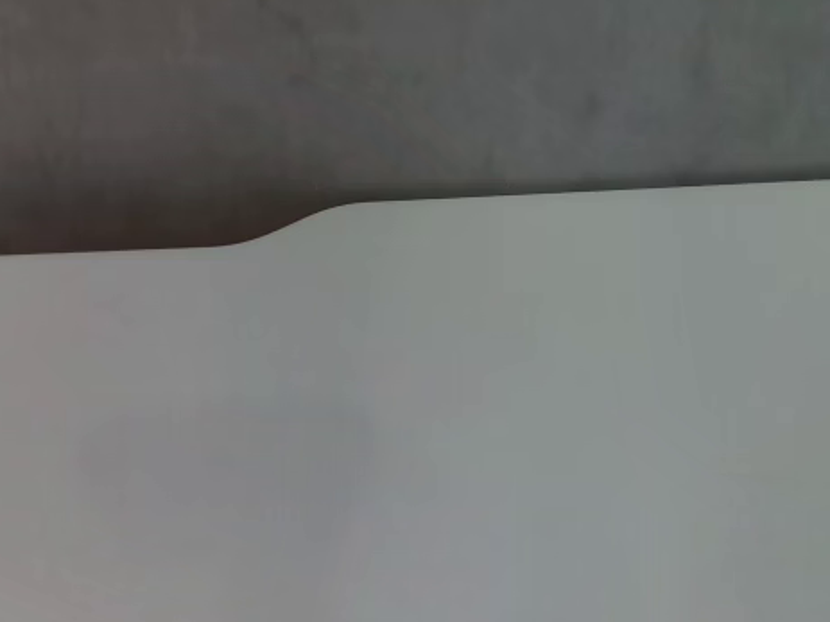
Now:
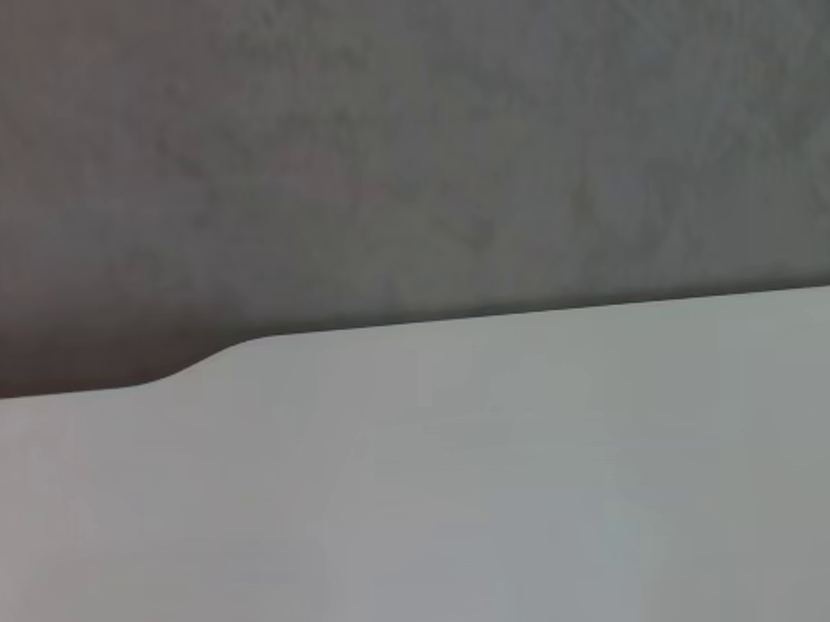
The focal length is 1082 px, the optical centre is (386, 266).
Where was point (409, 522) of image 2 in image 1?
[501, 393]
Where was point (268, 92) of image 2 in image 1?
out of view
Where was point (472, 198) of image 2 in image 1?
[581, 66]
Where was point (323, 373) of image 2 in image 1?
[414, 242]
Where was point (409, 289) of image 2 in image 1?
[506, 160]
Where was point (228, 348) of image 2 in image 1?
[318, 212]
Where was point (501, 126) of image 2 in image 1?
out of view
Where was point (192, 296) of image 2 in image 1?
[284, 158]
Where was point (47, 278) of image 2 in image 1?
[139, 132]
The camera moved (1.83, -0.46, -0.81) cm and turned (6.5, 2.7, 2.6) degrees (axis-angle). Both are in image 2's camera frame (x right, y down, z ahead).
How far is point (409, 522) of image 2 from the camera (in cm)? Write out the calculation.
In image 1: (501, 393)
Lens distortion: small
With the camera's turn undone = (501, 393) rotated by (-6.5, -2.7, -2.6) degrees = (460, 515)
Parallax in x = 460 - 409 = 51 px
Pixels from centre = 460 - 386 = 74 px
Depth = (focal length * move right - pixels from centre * move ahead) / parallax = (1082 * 1.83 - 74 * (-0.81)) / 51 = (1980.06 - (-59.94)) / 51 = 2040 / 51 = 40.0 cm
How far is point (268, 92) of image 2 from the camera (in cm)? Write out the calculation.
In image 1: out of view, so can't triangulate
Depth by eye ~ 41.3 cm
